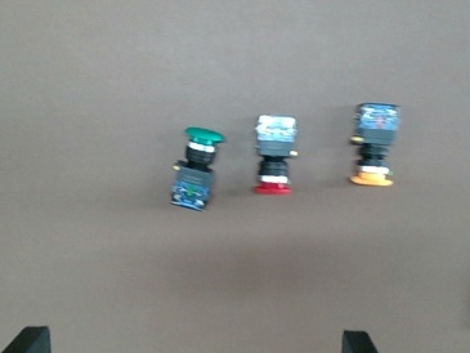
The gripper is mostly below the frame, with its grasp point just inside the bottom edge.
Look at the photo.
Robot, how far forward along the approach axis is the green cap from your fingertips? 33cm
Within 2cm, is the end effector aimed at the green cap? no
